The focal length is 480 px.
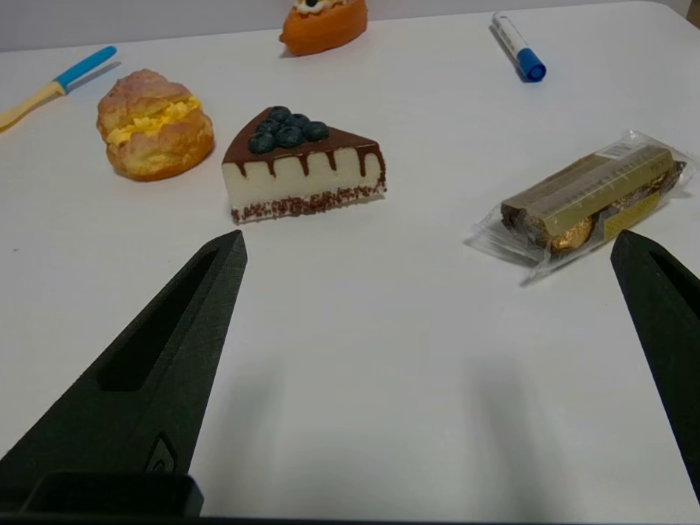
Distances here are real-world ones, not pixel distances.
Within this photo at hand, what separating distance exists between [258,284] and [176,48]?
42.7 cm

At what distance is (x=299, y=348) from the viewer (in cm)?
23.2

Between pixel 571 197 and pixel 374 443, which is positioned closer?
pixel 374 443

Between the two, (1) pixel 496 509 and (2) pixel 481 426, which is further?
(2) pixel 481 426

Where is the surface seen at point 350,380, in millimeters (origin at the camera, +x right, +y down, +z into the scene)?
(1, 53, 215)

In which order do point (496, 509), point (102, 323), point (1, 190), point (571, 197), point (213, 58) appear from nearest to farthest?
point (496, 509)
point (571, 197)
point (102, 323)
point (1, 190)
point (213, 58)

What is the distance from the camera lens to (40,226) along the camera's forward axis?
33.7cm

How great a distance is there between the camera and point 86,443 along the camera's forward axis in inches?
2.70

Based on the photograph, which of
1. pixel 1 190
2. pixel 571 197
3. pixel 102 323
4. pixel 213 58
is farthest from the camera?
pixel 213 58

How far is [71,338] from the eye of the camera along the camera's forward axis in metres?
0.257

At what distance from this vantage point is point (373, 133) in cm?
37.5

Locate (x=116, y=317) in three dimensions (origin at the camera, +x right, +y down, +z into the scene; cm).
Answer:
(-12.3, 2.9, 26.4)

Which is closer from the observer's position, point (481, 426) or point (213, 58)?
point (481, 426)

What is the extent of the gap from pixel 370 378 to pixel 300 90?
31.9cm

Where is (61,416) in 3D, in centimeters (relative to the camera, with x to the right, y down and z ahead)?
(-4.2, 2.2, 7.2)

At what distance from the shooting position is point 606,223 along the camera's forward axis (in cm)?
23.7

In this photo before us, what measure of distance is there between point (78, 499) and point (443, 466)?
0.148 metres

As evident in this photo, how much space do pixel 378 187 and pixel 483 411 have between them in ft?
0.514

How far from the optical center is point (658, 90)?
374 mm

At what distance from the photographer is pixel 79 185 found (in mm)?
370

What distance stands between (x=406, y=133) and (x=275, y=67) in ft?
0.662

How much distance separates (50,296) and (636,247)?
29.5cm

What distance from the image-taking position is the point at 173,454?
0.083 m
